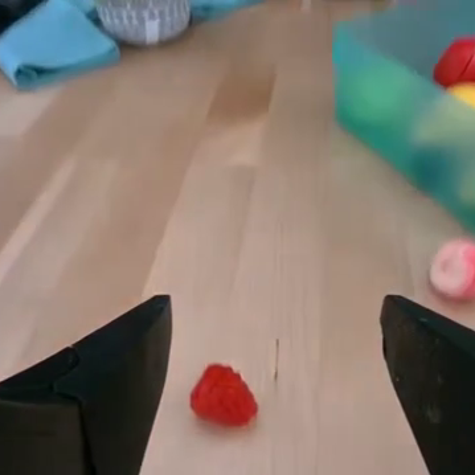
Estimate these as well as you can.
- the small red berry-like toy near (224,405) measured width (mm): 27
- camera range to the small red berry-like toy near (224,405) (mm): 171
